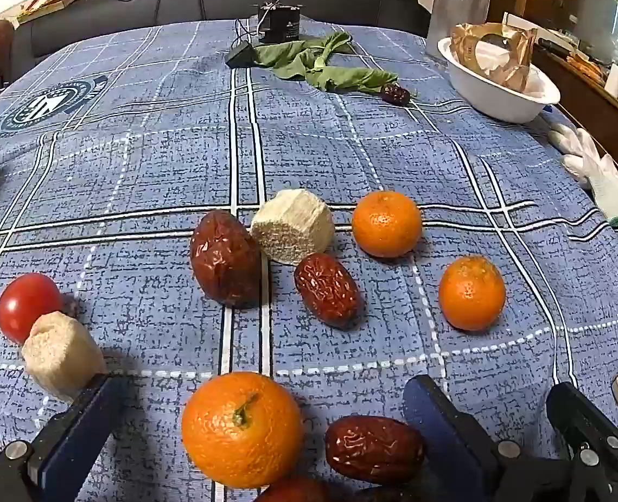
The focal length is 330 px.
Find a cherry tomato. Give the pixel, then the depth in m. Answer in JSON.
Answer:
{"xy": [27, 306], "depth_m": 0.091}

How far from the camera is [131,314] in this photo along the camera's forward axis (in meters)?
0.120

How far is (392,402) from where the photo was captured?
0.110 meters

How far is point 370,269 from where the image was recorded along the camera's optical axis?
0.149m

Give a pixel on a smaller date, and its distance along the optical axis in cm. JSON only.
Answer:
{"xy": [327, 289], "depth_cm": 12.1}

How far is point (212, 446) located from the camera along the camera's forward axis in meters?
0.073

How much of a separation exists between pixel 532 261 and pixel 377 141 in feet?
0.427

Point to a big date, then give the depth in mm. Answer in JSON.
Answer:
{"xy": [224, 258], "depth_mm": 117}

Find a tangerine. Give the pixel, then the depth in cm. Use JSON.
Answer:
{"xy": [242, 429], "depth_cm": 7.5}

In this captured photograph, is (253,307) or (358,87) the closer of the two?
(253,307)

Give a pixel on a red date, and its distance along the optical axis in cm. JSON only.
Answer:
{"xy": [374, 449], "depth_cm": 8.2}

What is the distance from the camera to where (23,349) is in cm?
7.6

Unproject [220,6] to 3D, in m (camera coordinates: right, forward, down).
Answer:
(-0.283, 0.952, -0.907)

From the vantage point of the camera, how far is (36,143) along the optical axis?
19.8cm

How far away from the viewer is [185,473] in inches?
3.34

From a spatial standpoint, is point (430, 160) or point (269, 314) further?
point (430, 160)

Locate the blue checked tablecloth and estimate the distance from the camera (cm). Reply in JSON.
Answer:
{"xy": [135, 218], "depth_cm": 15.7}

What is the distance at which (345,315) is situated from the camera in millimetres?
120

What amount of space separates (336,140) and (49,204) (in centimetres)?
19.2

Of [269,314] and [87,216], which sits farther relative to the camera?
[87,216]

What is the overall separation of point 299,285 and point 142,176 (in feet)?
0.410

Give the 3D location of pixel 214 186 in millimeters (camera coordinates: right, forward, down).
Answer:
(-51, 177, -36)

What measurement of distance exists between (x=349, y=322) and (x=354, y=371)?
0.068ft
